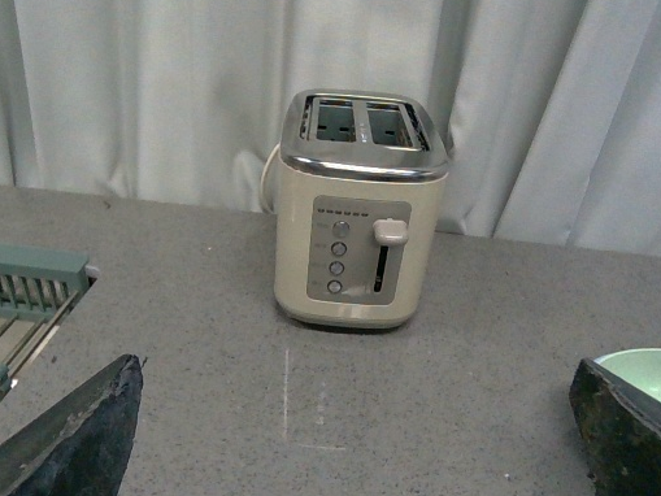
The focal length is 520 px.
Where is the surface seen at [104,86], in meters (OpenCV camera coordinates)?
(-0.299, -0.214, 0.682)

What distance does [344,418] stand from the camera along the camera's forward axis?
16.91 inches

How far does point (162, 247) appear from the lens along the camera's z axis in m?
0.646

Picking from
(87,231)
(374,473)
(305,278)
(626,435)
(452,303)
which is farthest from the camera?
(87,231)

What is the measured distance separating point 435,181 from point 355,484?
254 millimetres

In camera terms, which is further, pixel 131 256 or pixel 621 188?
pixel 621 188

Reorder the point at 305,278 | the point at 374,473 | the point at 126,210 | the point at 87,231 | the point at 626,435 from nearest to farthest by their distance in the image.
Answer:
the point at 626,435 → the point at 374,473 → the point at 305,278 → the point at 87,231 → the point at 126,210

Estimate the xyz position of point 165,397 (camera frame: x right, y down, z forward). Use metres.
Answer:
(-0.141, 0.128, 0.429)

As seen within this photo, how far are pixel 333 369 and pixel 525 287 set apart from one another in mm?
288

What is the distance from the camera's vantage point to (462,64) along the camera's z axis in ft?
2.013

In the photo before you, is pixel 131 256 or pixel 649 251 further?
pixel 649 251

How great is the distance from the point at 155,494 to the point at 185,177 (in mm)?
480

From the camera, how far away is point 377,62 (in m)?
0.636

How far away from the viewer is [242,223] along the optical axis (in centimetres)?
71.3

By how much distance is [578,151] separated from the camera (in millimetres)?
656

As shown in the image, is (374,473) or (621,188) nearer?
(374,473)

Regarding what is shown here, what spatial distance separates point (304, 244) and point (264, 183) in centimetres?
28.1

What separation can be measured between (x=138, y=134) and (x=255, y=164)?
0.166 metres

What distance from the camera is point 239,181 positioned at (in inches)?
28.95

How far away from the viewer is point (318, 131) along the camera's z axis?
0.555 m

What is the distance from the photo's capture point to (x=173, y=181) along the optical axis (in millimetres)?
739

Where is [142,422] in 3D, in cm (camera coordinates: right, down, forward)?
(-15.3, 14.1, 40.4)

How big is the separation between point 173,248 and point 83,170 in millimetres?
214
